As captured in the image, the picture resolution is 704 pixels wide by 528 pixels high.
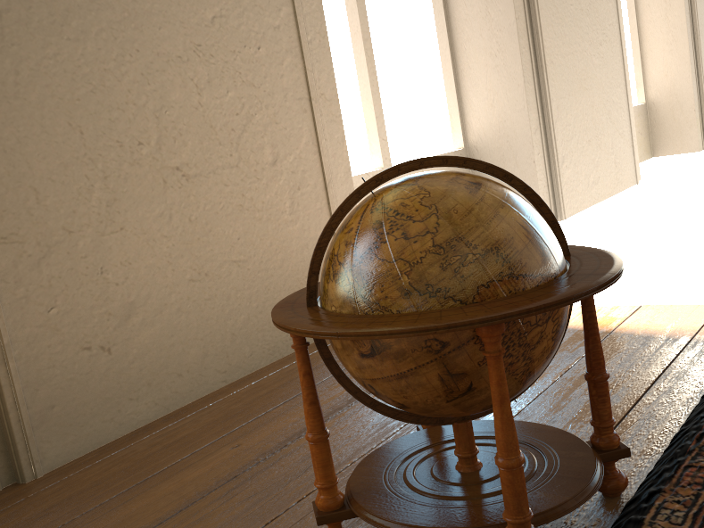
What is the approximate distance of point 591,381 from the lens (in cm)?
308

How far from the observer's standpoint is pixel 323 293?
2.84 meters

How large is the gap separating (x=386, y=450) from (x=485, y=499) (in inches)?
24.9

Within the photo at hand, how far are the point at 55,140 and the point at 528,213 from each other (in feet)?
9.92

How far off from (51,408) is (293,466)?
1.54 metres

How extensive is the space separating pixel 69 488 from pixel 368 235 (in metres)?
2.51

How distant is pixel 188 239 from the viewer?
5352 millimetres

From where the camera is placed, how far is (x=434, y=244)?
2554 millimetres

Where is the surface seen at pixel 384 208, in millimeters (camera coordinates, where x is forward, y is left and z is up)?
(2714, -109, 190)

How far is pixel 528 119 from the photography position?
10.00 metres

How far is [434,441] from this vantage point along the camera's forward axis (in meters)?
3.37

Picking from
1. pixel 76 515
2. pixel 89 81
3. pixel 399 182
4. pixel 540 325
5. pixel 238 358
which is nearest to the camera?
pixel 540 325

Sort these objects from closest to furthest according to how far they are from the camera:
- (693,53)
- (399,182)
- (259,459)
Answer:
(399,182) → (259,459) → (693,53)

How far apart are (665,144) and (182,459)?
14.9 meters

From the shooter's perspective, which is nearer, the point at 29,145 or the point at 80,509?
the point at 80,509

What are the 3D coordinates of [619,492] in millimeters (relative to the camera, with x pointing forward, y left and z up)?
(3128, -1042, -893)

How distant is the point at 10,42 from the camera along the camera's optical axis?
4.37m

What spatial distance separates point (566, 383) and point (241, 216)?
259cm

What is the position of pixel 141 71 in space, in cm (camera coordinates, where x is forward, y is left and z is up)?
(509, 137, 125)

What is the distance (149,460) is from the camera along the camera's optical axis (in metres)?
4.36

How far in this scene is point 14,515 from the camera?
3.92 m

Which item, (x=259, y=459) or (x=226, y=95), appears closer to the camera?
(x=259, y=459)

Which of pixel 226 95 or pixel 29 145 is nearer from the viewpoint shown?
pixel 29 145
